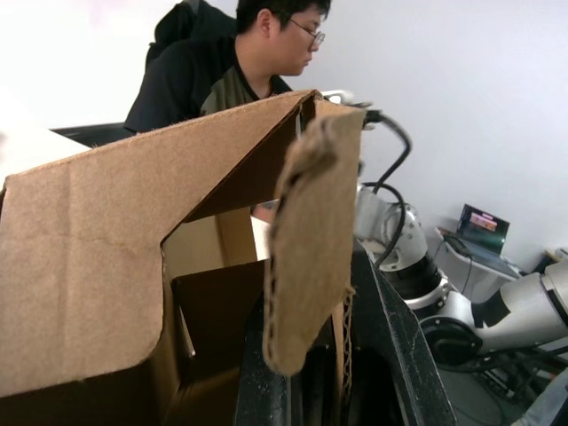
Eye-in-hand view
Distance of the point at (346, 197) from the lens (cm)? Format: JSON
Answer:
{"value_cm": 6.5}
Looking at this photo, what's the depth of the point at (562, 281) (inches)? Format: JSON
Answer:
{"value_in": 11.8}
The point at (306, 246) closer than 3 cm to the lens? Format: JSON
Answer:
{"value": false}
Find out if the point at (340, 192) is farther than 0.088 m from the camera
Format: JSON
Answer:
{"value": false}
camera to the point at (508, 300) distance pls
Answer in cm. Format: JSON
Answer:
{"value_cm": 32.7}
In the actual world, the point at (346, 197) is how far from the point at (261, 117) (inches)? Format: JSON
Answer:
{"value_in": 0.8}
